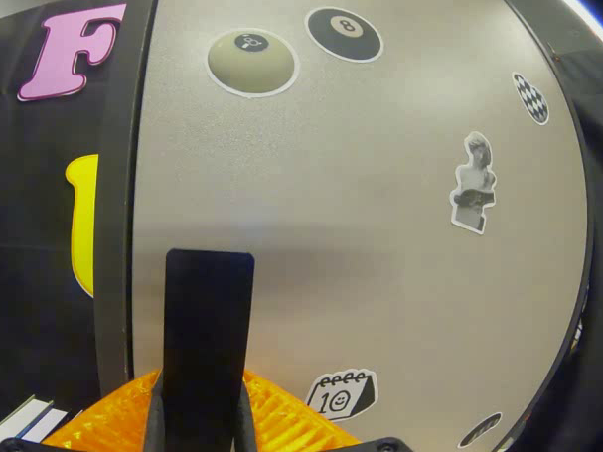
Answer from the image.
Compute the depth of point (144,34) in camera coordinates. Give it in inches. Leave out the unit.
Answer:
5.1
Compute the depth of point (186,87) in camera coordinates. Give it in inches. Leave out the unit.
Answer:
5.3
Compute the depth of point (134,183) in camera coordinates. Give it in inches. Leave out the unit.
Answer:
5.1
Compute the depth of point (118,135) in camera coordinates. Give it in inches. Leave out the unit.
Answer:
5.0
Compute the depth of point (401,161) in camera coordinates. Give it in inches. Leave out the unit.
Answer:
6.2
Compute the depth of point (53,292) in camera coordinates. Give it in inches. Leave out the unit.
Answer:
17.7
